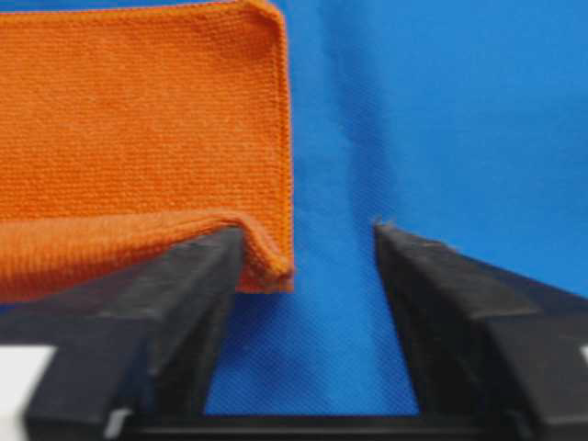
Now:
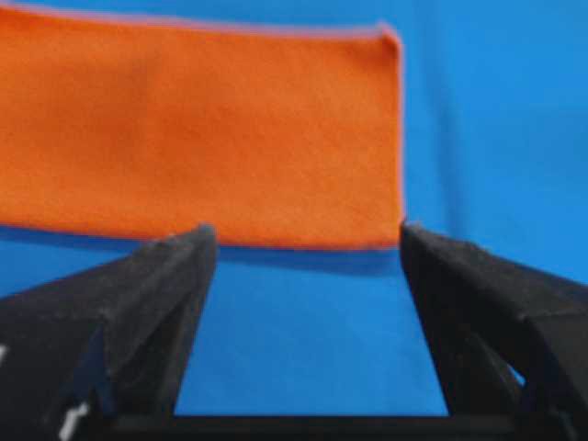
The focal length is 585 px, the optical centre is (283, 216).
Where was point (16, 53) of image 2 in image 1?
out of view
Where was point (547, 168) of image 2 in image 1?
[541, 214]
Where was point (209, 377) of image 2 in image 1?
out of view
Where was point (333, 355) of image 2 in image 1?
out of view
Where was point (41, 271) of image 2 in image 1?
out of view
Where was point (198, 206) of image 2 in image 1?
out of view
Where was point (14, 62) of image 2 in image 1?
out of view
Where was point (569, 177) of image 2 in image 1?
[577, 227]
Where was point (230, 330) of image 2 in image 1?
out of view
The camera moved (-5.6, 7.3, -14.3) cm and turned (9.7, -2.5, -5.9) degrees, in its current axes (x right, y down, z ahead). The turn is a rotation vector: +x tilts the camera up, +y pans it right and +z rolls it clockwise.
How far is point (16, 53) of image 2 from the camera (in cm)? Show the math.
Match in image 1: out of view, so can't triangulate
Depth: about 36.0 cm
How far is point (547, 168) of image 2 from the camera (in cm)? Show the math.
Match in image 1: (541, 214)
Lens distortion: small
Corrected for the turn = (541, 214) rotated by (-9.7, 2.5, 5.9) degrees = (571, 344)
Parallax in y = 344 - 168 = 176 px
Pixels from centre = 344 - 216 = 128 px
Depth = (focal length * move down - pixels from centre * move ahead) / parallax = (585 * 7.3 - 128 * (-14.3)) / 176 = (4270.5 - (-1830.4)) / 176 = 6100.9 / 176 = 34.7 cm
